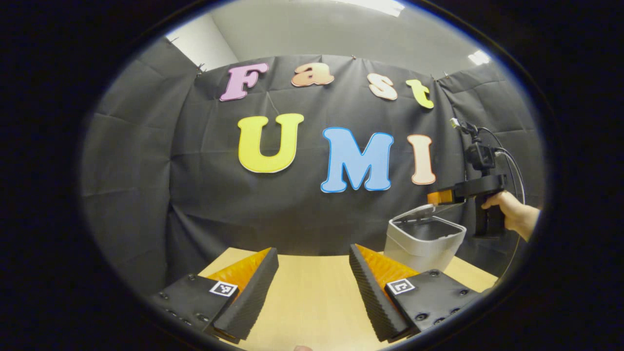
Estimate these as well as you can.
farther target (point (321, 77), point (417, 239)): point (321, 77)
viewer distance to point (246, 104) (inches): 28
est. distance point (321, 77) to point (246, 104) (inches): 18
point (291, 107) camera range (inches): 29
